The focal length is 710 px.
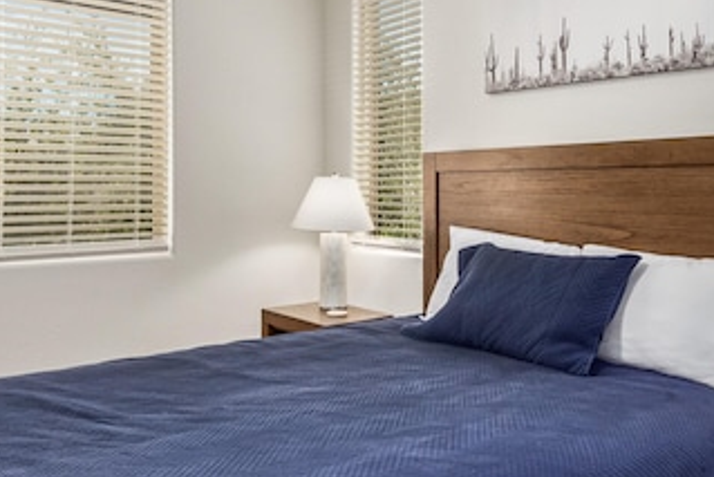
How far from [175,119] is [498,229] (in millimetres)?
1714

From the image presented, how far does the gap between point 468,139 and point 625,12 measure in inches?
36.3

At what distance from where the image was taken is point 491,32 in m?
3.01

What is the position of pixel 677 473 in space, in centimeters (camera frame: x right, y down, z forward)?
(70, 51, 158)

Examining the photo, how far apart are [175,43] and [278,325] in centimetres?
149

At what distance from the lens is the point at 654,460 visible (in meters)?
1.55

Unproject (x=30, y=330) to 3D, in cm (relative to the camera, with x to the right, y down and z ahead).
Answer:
(-140, 39, 316)

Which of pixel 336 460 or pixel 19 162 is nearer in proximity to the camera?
pixel 336 460

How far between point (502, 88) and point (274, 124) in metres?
1.44

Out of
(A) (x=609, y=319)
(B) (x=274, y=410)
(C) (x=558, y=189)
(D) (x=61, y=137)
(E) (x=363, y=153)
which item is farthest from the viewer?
(E) (x=363, y=153)

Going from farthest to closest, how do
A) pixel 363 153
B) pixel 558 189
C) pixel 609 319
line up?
pixel 363 153 > pixel 558 189 > pixel 609 319

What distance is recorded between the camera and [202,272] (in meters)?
3.69

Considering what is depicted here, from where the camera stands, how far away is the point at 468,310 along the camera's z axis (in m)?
2.39

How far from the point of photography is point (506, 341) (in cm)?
224

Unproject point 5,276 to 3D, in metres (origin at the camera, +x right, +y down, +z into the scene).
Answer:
(-1.48, 0.15, 3.09)

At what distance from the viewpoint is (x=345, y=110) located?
3949 millimetres

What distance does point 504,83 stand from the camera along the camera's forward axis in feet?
9.70

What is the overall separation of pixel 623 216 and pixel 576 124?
45cm

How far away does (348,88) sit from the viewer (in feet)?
12.9

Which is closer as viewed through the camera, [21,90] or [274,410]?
[274,410]

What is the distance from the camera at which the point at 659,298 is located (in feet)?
6.86

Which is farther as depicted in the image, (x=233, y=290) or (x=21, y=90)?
(x=233, y=290)

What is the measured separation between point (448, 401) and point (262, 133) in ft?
7.93
